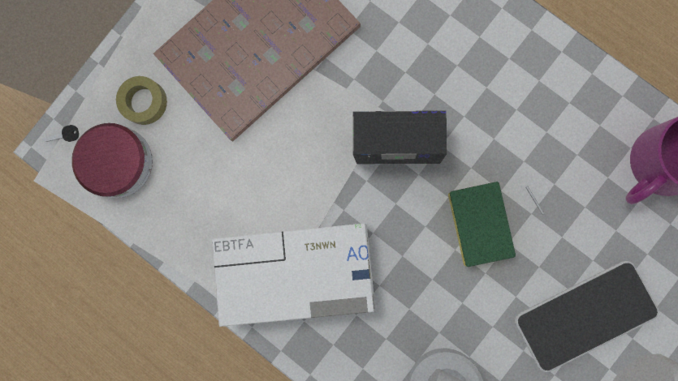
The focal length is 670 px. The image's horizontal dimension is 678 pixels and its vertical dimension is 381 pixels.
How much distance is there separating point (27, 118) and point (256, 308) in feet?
3.66

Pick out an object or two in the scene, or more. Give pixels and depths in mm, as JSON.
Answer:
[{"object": "key", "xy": [65, 134], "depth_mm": 806}, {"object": "box", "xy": [399, 137], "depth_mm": 693}, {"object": "sponge", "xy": [481, 224], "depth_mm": 743}, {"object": "book", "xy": [254, 48], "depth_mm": 786}]

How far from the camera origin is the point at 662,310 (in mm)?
748

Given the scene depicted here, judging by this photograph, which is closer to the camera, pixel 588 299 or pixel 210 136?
pixel 588 299

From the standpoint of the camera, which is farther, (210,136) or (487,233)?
(210,136)

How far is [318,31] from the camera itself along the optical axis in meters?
0.78

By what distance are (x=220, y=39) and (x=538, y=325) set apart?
49.1 cm

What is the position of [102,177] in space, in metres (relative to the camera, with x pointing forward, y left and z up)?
(0.767, 0.268, 0.014)

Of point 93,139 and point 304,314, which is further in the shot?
point 93,139

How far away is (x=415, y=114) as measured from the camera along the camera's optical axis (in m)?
0.69

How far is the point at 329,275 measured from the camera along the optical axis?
71.3cm

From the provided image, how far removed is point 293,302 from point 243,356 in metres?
0.85

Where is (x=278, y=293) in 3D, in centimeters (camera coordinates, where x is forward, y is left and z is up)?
(71.6, 6.4, -11.0)

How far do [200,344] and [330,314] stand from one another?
0.88 meters

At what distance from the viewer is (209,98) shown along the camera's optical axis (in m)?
0.79

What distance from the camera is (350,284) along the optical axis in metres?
0.71

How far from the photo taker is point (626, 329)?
0.74 metres

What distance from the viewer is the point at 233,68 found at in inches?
30.96
